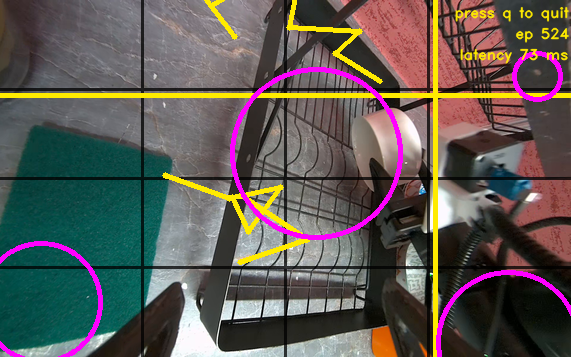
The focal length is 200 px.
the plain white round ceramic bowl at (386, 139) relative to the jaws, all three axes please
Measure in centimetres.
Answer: right 12.8 cm, then up 1.7 cm, then forward 17.5 cm
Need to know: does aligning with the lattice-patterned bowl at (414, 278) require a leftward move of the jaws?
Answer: no
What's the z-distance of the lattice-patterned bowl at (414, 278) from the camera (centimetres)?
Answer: approximately 30.6 cm
